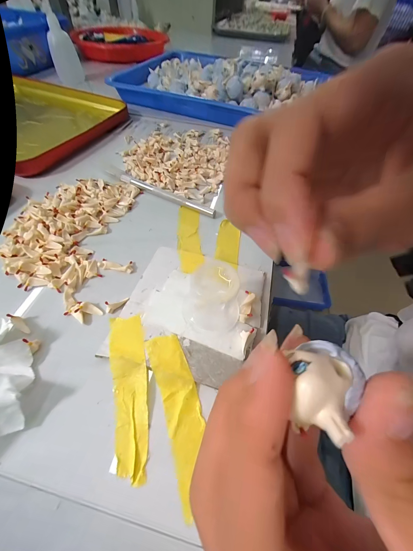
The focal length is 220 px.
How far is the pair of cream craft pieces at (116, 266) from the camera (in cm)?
17.5
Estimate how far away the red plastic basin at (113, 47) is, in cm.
53.4
